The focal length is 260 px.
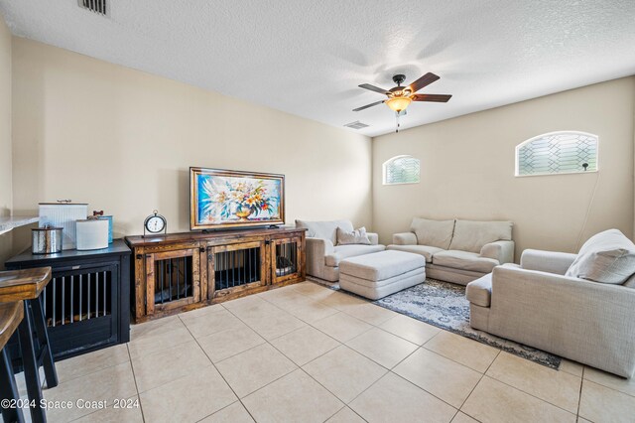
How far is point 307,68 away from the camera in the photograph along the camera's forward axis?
3051 mm

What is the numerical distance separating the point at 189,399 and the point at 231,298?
1685 millimetres

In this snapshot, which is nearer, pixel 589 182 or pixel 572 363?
pixel 572 363

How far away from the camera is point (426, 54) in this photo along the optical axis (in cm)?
274

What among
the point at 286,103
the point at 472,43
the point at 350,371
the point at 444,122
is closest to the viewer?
the point at 350,371

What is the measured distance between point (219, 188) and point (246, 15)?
2.04 m

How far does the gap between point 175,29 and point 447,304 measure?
4.07 m

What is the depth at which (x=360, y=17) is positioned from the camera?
2217mm

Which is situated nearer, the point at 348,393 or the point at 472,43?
the point at 348,393

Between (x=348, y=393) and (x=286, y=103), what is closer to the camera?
(x=348, y=393)

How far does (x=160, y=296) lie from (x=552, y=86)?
562 centimetres

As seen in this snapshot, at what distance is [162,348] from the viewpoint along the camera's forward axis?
2203mm

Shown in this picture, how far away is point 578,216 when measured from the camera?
362cm

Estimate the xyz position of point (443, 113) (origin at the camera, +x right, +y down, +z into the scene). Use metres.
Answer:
(2.24, -1.75, 4.64)

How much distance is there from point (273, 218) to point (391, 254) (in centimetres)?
190

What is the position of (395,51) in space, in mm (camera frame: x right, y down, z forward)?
(811, -1669, 2701)

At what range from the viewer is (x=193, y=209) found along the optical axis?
3295 millimetres

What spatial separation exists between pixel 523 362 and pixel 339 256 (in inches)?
93.4

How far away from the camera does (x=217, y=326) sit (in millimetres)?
2594

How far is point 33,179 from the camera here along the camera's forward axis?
254cm

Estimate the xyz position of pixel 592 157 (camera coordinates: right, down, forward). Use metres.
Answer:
(3.79, -0.74, 3.57)

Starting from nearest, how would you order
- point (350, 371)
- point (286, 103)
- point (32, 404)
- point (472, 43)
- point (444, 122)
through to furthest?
point (32, 404) → point (350, 371) → point (472, 43) → point (286, 103) → point (444, 122)

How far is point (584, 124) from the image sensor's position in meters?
3.56
